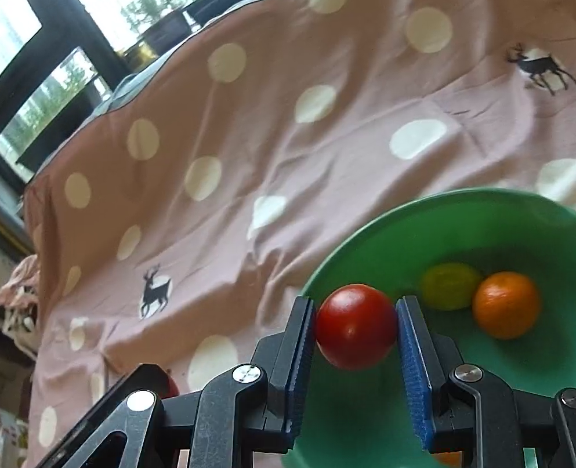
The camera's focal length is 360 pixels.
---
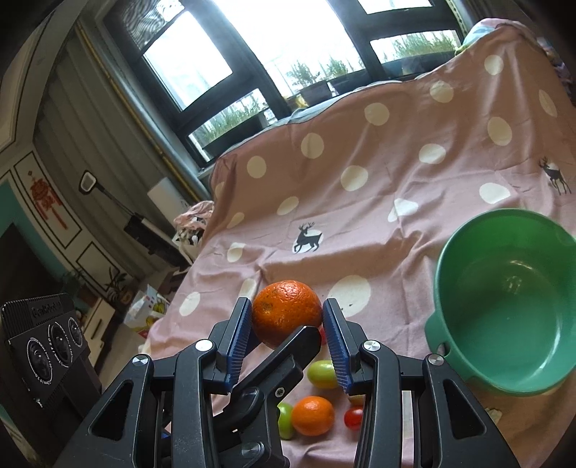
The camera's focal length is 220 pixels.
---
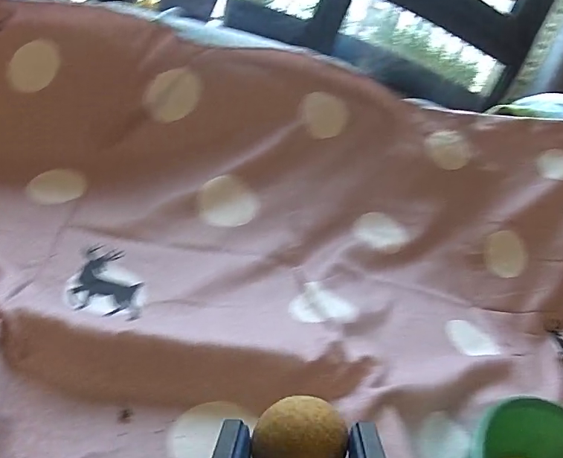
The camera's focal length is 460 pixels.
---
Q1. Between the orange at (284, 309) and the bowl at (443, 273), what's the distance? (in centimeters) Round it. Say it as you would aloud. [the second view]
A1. Sixteen centimetres

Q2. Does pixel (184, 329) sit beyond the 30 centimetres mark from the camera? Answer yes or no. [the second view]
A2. Yes

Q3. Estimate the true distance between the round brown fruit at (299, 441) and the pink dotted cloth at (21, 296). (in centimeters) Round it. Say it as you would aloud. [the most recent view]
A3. Twenty-six centimetres

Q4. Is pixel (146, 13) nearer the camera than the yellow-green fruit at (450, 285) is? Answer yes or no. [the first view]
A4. No

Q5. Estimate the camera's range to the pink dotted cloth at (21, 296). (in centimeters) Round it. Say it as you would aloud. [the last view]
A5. Twenty-eight centimetres

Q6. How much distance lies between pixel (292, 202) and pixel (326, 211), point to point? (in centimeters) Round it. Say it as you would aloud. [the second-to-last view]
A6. Fourteen centimetres

